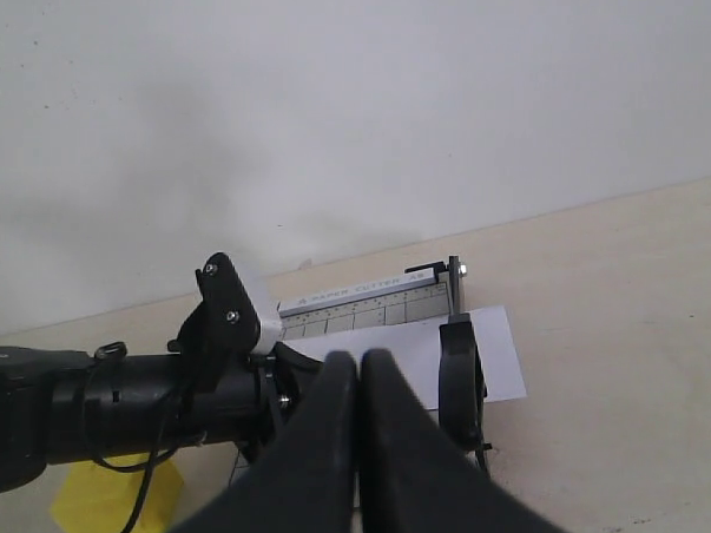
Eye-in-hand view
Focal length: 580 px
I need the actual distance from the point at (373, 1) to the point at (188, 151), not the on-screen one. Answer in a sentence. I get 27.4 cm.
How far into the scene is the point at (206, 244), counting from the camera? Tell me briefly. 75.2 cm, roughly.
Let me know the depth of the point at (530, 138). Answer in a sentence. That's 63.5 cm.
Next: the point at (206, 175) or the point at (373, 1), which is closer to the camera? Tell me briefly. The point at (373, 1), it seems.
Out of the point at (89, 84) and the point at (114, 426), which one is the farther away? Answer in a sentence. The point at (89, 84) sits farther back.
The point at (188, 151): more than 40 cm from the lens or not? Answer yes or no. Yes
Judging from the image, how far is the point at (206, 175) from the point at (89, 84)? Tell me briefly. Around 15.9 cm, point to point.
